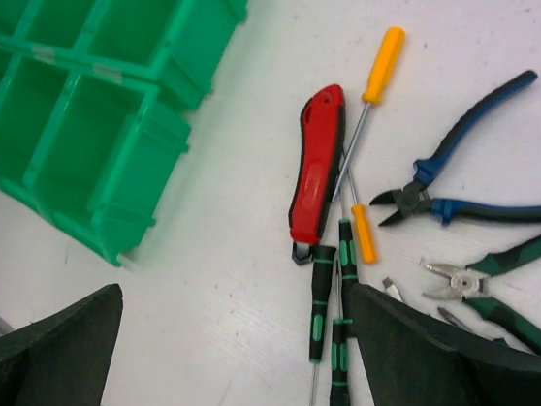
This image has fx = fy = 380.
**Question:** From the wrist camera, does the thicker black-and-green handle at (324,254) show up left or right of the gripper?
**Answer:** The answer is right.

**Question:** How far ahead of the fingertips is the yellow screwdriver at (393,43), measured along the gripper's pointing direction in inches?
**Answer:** Looks like 9.9 inches.

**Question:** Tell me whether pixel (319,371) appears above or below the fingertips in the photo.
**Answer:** In the photo, pixel (319,371) is below the fingertips.

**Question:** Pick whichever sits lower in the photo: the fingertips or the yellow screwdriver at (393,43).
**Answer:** The fingertips are lower in the photo.

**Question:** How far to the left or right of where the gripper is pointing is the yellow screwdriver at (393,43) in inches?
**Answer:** For the yellow screwdriver at (393,43): 5.3 inches right.

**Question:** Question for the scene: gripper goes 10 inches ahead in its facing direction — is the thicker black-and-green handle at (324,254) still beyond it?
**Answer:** Nope.

